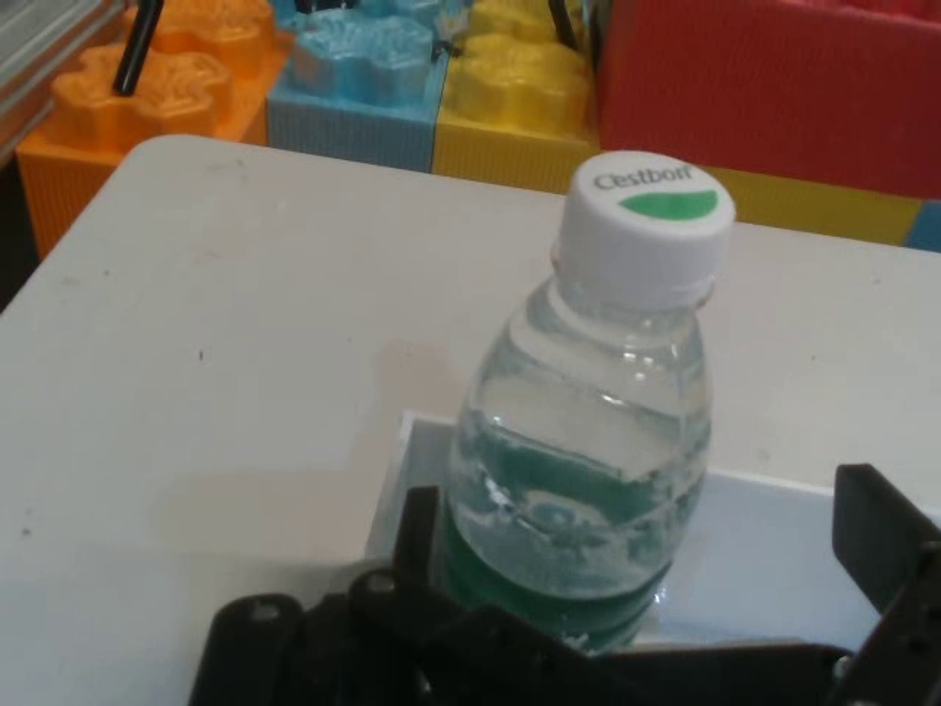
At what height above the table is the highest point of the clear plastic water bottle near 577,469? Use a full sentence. Measured up from the table, the highest point of the clear plastic water bottle near 577,469 is at 18.7 cm.
